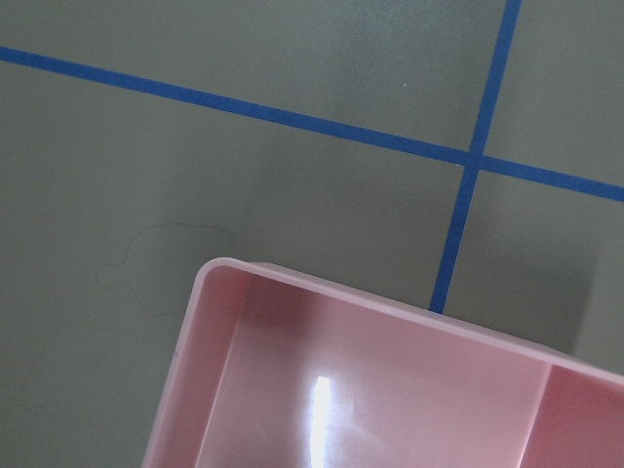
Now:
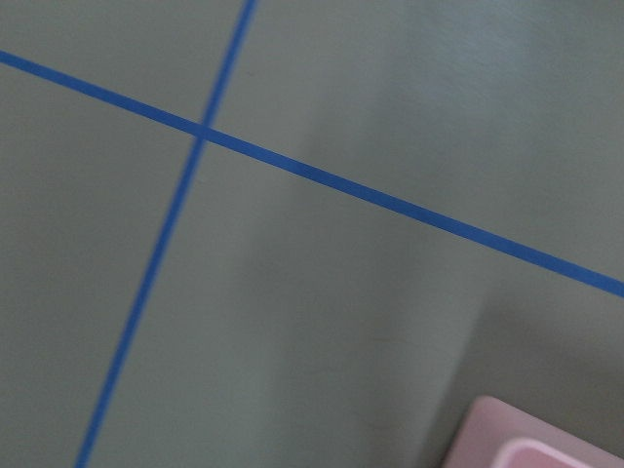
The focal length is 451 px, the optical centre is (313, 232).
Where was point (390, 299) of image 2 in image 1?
[167, 186]
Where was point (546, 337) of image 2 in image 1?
[320, 198]
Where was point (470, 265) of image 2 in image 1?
[239, 139]
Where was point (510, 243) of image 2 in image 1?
[273, 110]
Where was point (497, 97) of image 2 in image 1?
out of view
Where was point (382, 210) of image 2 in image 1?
[146, 96]
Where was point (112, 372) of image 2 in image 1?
out of view
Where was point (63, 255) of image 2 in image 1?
out of view
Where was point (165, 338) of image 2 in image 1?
out of view
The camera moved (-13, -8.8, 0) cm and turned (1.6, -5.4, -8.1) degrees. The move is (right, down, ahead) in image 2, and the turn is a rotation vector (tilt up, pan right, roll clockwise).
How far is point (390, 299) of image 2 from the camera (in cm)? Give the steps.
Same point in image 1: (167, 186)
Lens distortion: small
With the camera's turn undone = (167, 186) rotated by (-1.6, 5.4, 8.1) degrees = (220, 183)
Parallax in x = 220 - 390 = -170 px
Pixels from centre = 220 - 313 = -93 px
Depth = (focal length · move right - pixels from centre · move ahead) / parallax = (451 · (-13) - (-93) · 0) / (-170) = (-5863 - 0) / (-170) = -5863 / (-170) = 34.5 cm
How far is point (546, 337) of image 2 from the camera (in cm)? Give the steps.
Same point in image 1: (320, 198)
Lens distortion: small
With the camera's turn undone = (320, 198) rotated by (-1.6, 5.4, 8.1) degrees = (366, 215)
Parallax in x = 366 - 546 = -180 px
Pixels from centre = 366 - 313 = 53 px
Depth = (focal length · move right - pixels from centre · move ahead) / parallax = (451 · (-13) - 53 · 0) / (-180) = (-5863 - 0) / (-180) = -5863 / (-180) = 32.6 cm
